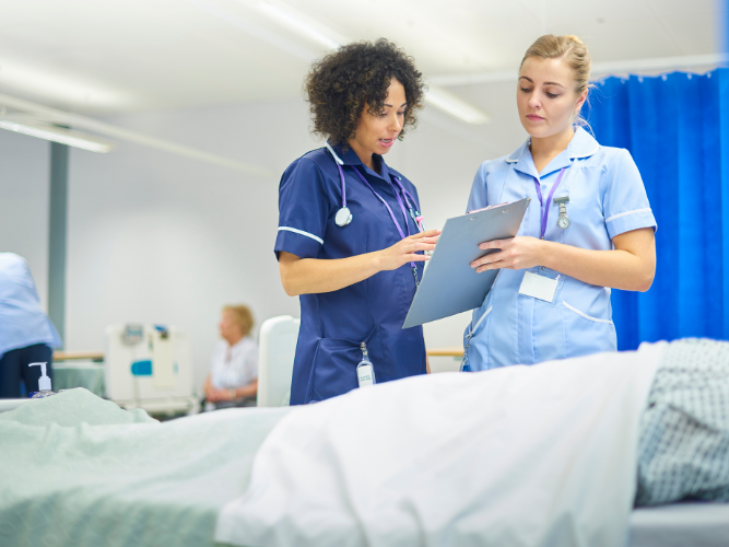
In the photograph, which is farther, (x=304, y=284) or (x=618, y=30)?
(x=618, y=30)

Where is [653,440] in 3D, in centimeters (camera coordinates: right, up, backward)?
(39, -23, -96)

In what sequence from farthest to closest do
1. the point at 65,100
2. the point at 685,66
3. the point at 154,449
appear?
the point at 65,100, the point at 685,66, the point at 154,449

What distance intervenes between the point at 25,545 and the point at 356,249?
3.07 ft

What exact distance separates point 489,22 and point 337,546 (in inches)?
189

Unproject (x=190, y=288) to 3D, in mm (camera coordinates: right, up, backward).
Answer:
(-1875, -159, -7442)

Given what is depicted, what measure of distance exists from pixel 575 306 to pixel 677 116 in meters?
3.49

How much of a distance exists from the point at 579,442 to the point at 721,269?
3959mm

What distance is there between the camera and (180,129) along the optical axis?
7.54m

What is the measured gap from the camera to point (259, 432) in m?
1.30

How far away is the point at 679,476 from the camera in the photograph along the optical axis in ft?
3.04

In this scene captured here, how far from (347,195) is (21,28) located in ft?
14.9

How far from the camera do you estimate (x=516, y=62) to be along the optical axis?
20.2 feet

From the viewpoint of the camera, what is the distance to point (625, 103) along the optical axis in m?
4.64

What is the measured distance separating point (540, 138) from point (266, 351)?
1061 mm

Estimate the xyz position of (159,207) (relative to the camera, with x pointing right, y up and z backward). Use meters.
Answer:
(-2.26, 0.73, -7.59)

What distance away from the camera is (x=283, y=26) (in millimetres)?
5288

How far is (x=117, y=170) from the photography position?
7.69 metres

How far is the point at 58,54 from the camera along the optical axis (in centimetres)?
567

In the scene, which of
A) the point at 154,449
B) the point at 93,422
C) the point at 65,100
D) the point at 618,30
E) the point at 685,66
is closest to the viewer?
the point at 154,449

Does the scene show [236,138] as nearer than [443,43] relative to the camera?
No

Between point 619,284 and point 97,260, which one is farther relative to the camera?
point 97,260

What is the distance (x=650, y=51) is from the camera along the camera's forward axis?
5.76 m
